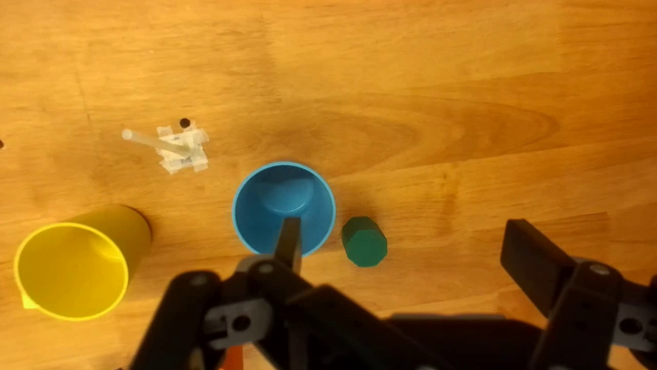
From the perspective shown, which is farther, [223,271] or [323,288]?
[223,271]

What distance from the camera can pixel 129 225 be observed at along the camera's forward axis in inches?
12.42

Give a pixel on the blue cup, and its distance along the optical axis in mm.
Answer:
(274, 200), 363 mm

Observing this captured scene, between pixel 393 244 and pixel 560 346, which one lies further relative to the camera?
pixel 393 244

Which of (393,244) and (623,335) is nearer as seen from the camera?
(623,335)

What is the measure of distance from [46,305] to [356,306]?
0.975ft

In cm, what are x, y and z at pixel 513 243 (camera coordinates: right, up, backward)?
(7.4, -2.3, -15.1)

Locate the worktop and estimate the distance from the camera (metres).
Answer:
(487, 128), 0.369 metres

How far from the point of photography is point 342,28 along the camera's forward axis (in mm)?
334

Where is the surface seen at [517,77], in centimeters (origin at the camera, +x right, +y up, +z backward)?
(17.9, 10.5, -36.0)

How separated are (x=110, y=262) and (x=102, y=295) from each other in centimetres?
5.3

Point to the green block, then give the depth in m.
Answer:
(365,244), 0.342 m

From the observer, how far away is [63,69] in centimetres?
31.9

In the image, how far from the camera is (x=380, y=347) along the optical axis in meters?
0.075

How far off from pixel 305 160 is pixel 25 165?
0.247m

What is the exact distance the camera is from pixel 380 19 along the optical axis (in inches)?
13.20

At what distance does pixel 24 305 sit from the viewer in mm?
334

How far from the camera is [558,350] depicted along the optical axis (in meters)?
0.074

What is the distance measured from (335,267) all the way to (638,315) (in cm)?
29.3

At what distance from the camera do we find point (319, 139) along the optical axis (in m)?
0.355
